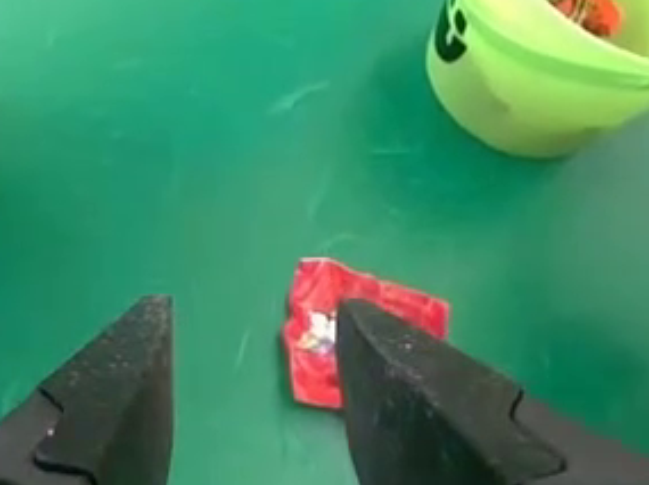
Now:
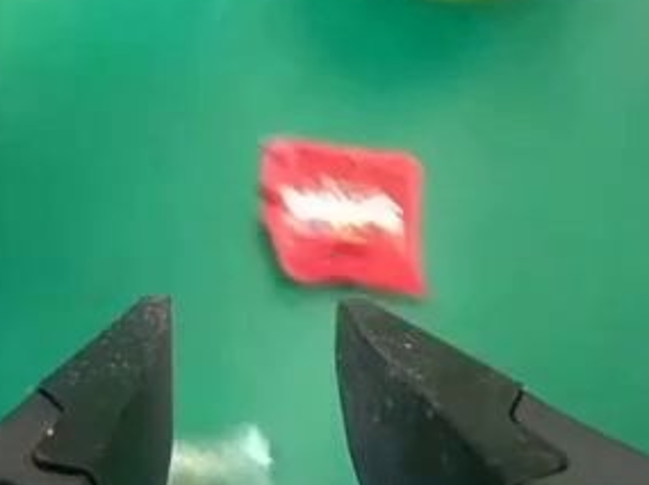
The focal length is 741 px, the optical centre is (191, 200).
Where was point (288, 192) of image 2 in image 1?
[312, 308]
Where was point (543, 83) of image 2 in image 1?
[588, 253]
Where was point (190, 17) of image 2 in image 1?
[252, 117]
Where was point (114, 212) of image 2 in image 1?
[138, 290]
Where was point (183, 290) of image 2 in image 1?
[187, 383]
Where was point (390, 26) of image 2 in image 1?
[445, 166]
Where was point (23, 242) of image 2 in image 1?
[43, 300]
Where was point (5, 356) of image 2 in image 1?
out of view
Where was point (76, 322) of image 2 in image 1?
hidden
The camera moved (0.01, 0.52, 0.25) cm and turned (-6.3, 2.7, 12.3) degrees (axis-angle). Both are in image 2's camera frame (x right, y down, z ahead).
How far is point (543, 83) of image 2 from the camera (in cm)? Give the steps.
Same point in image 1: (588, 253)
Lens distortion: small
Corrected for the turn = (588, 253) rotated by (6.3, -2.7, -12.3) degrees = (539, 91)
Shift in y = 91 − 83 = 8 px, too small to triangulate
Depth ≈ 40.0 cm
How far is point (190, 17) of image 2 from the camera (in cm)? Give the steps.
Same point in image 1: (252, 117)
Lens distortion: small
Corrected for the turn = (252, 117) rotated by (6.3, -2.7, -12.3) degrees = (190, 26)
Shift in y = 26 − 17 = 9 px, too small to triangulate
Depth ≈ 40.0 cm
